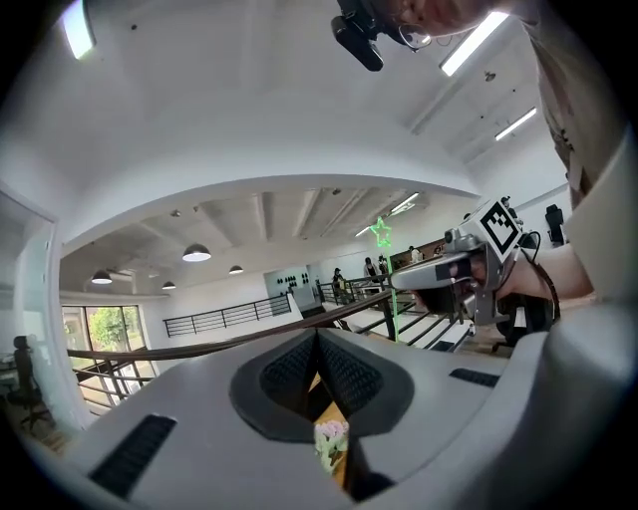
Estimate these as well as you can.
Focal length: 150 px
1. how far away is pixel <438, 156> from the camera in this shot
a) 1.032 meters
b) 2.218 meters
b) 2.218 meters
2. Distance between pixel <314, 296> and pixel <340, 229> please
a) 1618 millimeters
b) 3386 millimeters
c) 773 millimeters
b) 3386 millimeters
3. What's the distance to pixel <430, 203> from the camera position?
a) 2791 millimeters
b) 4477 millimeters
b) 4477 millimeters
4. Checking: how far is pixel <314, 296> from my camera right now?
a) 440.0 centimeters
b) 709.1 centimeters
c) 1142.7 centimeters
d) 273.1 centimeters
b) 709.1 centimeters
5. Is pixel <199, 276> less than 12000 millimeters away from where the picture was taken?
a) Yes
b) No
a) Yes
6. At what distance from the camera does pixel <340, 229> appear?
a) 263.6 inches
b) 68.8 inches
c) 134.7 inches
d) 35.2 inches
a) 263.6 inches
